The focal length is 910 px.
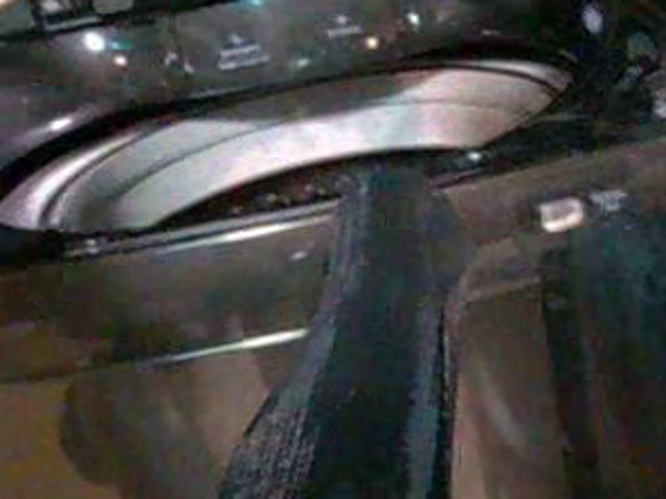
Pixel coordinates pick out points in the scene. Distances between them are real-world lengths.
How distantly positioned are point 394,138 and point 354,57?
10.3 centimetres

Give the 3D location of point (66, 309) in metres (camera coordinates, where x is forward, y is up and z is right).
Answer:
(0.424, -0.025, -0.117)

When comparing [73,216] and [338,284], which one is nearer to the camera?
[338,284]

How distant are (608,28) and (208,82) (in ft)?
1.184

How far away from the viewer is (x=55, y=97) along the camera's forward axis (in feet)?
2.388

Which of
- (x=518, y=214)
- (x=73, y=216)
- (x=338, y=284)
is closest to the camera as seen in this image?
(x=338, y=284)

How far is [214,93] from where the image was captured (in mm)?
773

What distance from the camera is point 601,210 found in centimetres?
38.6

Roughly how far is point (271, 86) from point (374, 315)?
71.8cm

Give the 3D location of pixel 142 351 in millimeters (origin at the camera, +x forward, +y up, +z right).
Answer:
(425, -45, -85)

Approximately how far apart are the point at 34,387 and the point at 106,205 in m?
0.316

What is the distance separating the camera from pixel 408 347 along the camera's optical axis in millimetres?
69

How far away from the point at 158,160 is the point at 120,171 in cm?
3.7

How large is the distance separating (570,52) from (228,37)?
29.6 cm

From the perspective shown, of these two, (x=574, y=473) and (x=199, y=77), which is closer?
(x=574, y=473)

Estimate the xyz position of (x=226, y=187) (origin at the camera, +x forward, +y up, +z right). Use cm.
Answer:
(83.0, 5.7, -9.5)

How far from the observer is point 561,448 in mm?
437

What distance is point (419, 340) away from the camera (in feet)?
0.231

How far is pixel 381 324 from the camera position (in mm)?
72

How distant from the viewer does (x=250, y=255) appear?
40.0 cm

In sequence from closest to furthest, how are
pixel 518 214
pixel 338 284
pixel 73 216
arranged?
pixel 338 284, pixel 518 214, pixel 73 216

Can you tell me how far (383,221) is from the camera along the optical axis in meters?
0.088
